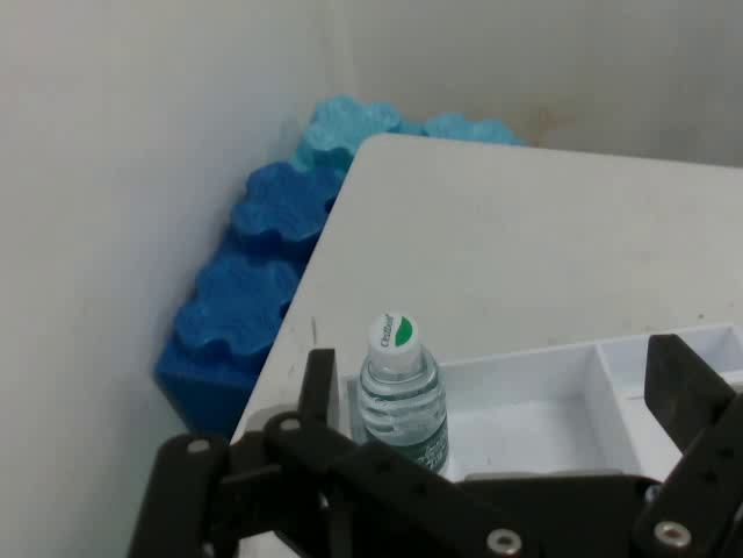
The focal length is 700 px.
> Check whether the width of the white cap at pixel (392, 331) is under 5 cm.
Yes.
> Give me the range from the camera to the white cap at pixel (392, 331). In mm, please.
420 mm.
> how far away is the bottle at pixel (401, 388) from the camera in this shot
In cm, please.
42.9 cm.
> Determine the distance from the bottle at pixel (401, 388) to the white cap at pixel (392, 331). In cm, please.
3.7 cm.
